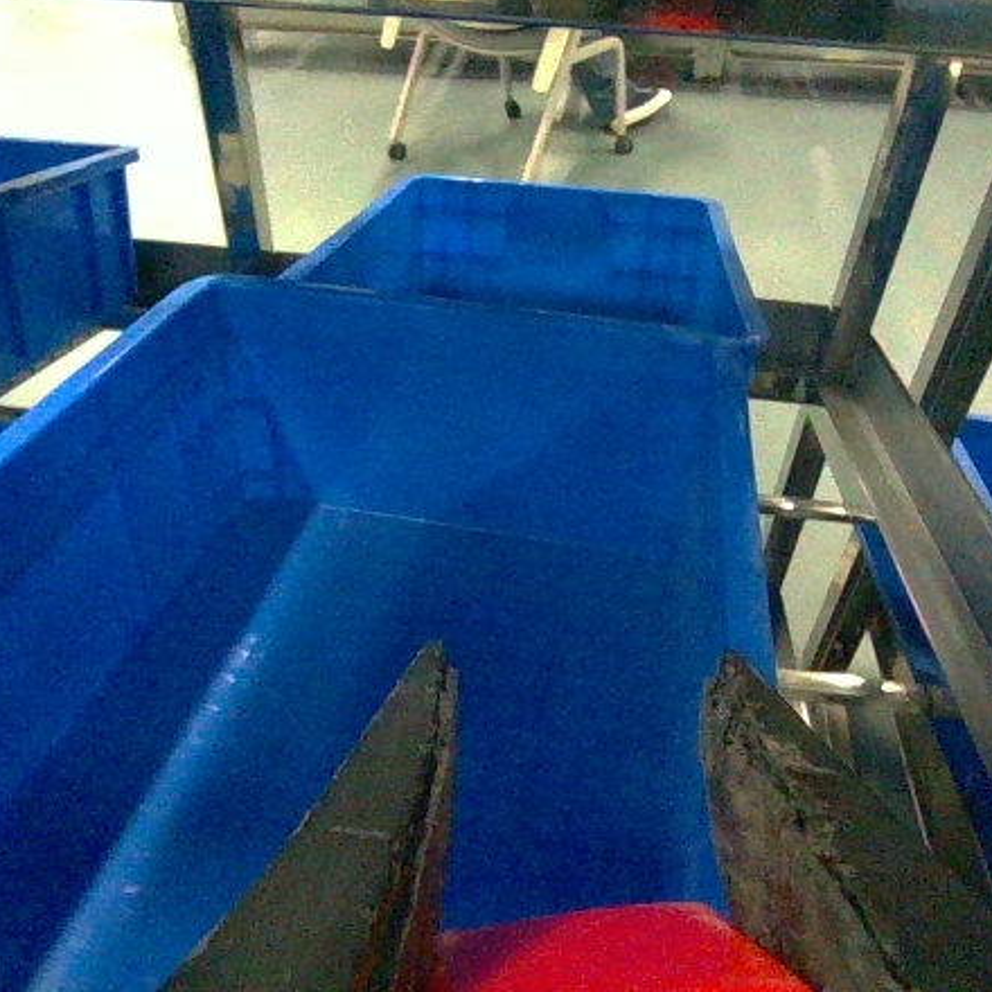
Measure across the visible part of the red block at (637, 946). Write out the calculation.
Physical span ≈ 3.0 cm
Opposite edges: (438, 946), (760, 946)
Apparent span = 760 - 438 = 322 px
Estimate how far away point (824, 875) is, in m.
0.070
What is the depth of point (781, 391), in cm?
96.4
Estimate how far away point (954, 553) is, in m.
0.659
